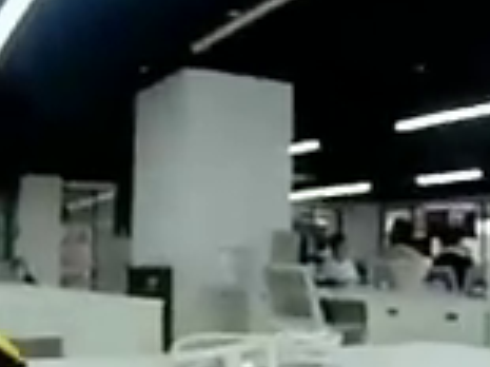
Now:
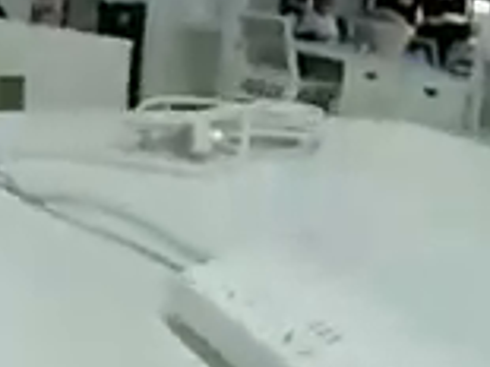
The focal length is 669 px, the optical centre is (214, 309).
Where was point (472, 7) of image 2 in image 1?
[484, 230]
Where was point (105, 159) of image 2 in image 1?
out of view
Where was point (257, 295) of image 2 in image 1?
out of view
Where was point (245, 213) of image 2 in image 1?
out of view
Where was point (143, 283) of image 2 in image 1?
out of view
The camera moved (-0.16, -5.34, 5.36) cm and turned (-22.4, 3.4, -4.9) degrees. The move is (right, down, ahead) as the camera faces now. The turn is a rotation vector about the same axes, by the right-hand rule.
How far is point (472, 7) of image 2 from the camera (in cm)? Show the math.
In image 1: (484, 230)
Lens distortion: too large to triangulate
Depth by eye ≈ 497.2 cm
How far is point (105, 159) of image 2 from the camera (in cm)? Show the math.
In image 1: out of view, so can't triangulate
Depth by eye ≈ 64.2 cm
